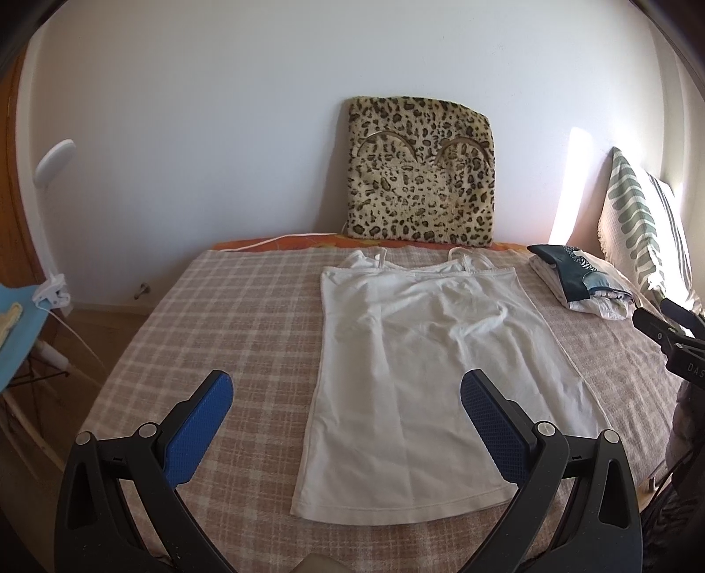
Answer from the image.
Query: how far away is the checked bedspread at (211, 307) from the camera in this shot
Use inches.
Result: 15.9
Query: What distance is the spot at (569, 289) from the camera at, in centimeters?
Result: 36.4
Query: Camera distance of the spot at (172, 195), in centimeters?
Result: 66.2
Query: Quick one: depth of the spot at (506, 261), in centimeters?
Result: 53.3
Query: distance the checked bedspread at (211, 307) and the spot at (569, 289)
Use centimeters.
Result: 62.4
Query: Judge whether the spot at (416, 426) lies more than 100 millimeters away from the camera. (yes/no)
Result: yes
